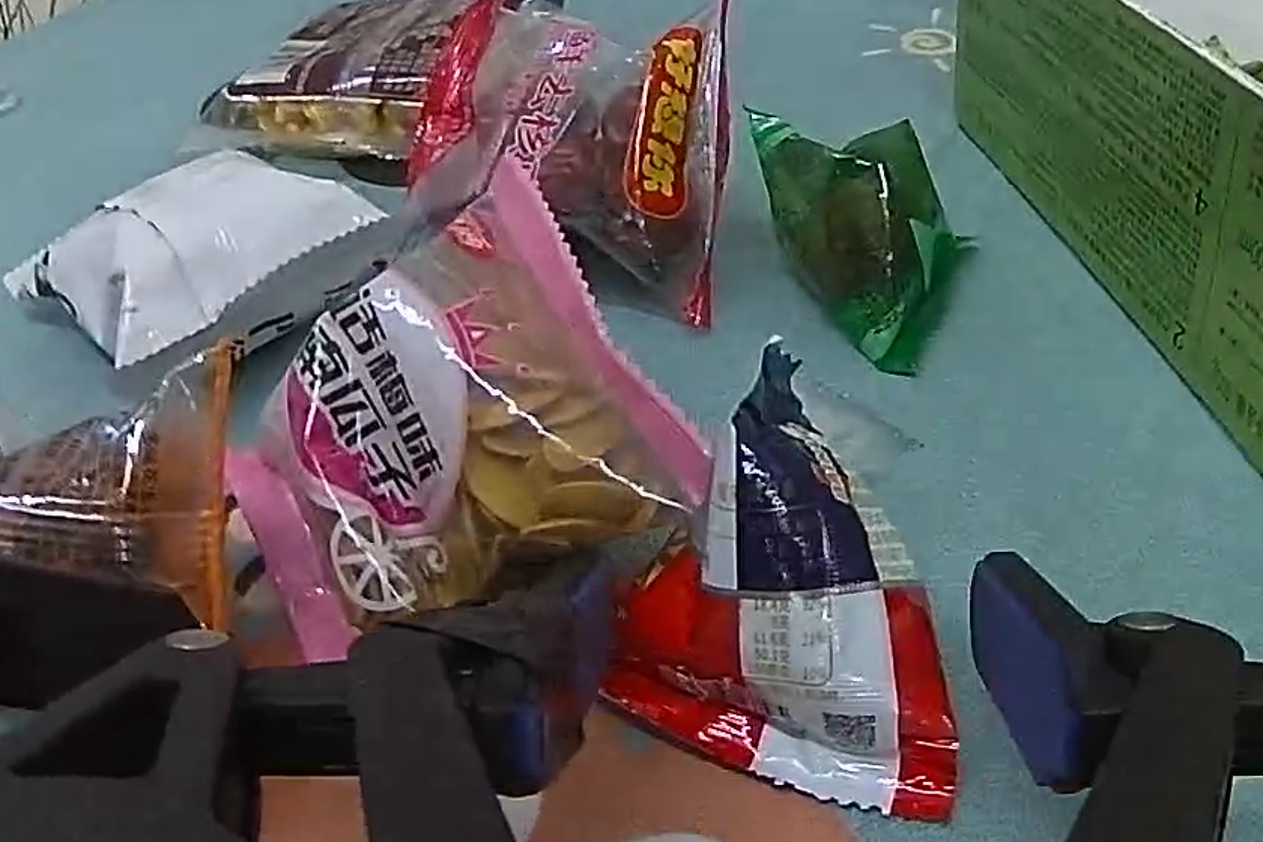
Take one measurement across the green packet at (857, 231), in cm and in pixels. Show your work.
True size ≈ 3.6 cm
Endpoints: (788, 265), (936, 193)
Size in the image = √((936 - 788)² + (265 - 193)²) = 165 px
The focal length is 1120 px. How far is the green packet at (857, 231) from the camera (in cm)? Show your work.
Distance from the camera = focal length × true size / size in the image = 1120 × 3.6 / 165 = 24.4 cm
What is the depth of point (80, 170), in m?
0.321
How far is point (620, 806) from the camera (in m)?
0.145
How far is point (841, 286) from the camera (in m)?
0.239
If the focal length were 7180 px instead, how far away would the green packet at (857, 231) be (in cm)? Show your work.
Distance from the camera = focal length × true size / size in the image = 7180 × 3.6 / 165 = 156.7 cm
